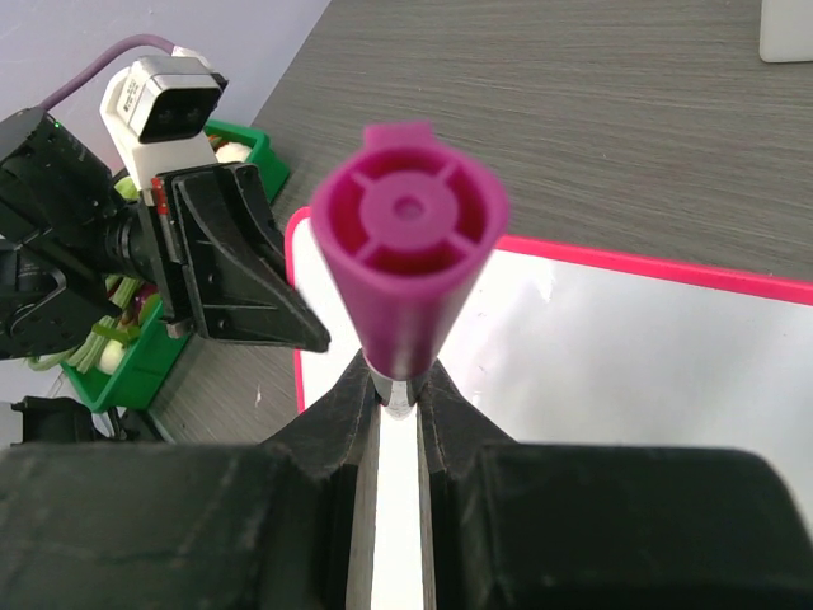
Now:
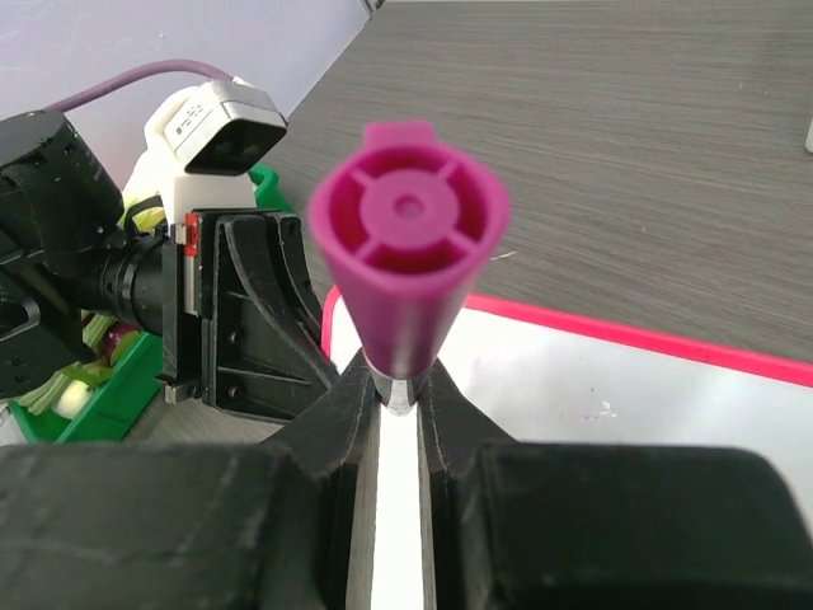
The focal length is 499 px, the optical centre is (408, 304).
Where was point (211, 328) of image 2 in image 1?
[190, 273]
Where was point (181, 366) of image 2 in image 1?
[176, 308]
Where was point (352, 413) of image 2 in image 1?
on the gripper
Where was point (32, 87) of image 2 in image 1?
[39, 76]
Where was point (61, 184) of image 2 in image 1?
[54, 165]
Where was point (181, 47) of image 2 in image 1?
[170, 21]
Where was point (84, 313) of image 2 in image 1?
[110, 279]
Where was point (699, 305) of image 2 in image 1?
[651, 224]
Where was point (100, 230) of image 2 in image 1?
[96, 203]
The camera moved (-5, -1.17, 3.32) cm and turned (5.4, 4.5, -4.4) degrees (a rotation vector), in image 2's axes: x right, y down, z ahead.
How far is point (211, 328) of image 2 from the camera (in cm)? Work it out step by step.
In image 1: (190, 273)
Lens distortion: small
Without the rotation = (190, 273) rotated by (-5.4, -4.5, 4.4) degrees = (144, 301)
Parallax in x = 144 - 211 = -67 px
Pixels from centre = 144 - 408 = -264 px
Depth = (focal length · move right - pixels from centre · move ahead) / parallax = (499 · (-5) - (-264) · 3.32) / (-67) = (-2495 - (-876.48)) / (-67) = -1618.52 / (-67) = 24.2 cm
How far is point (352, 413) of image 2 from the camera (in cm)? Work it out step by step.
In image 1: it moves with the camera, so can't triangulate
Depth ≈ 9.4 cm
